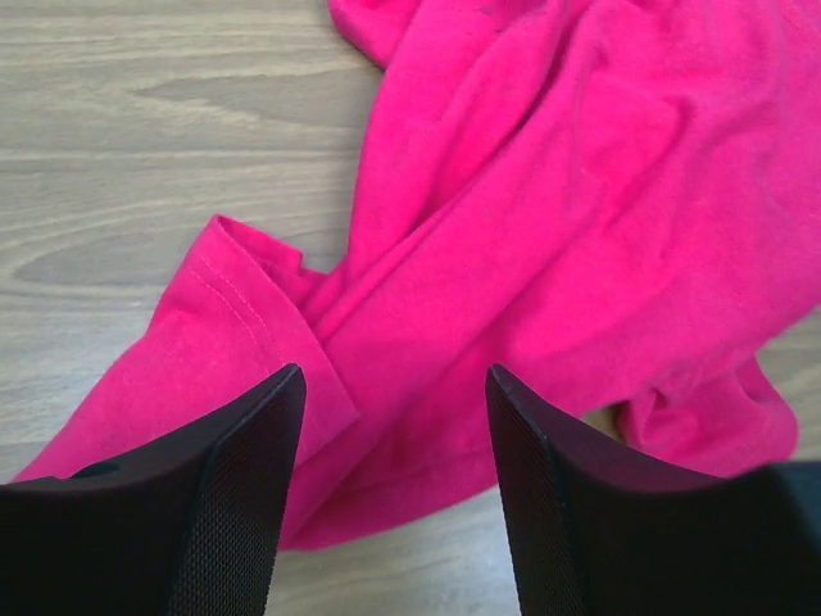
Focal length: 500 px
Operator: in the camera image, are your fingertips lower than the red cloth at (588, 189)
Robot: yes
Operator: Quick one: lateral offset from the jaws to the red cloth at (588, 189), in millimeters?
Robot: right: 82
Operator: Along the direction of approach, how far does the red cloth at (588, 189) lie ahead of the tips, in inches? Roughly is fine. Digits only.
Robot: 4
